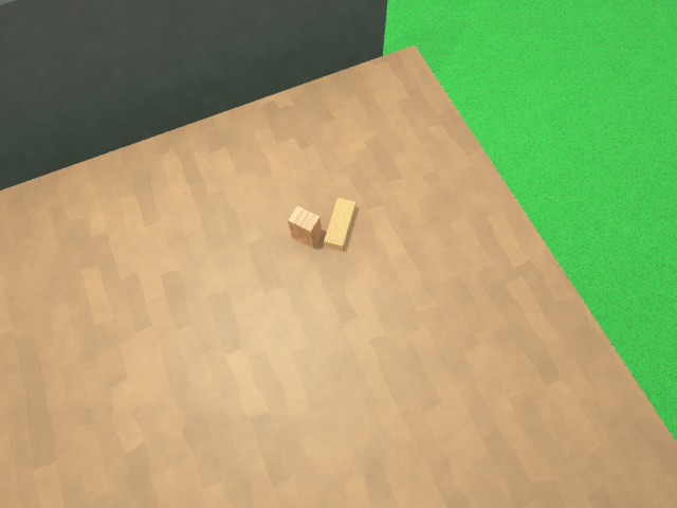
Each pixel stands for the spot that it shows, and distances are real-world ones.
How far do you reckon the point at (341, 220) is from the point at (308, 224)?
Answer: 3 inches
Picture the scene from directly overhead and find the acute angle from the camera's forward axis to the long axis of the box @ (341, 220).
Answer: 18°
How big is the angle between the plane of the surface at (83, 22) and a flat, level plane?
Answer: 90°
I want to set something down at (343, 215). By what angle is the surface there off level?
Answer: 0°
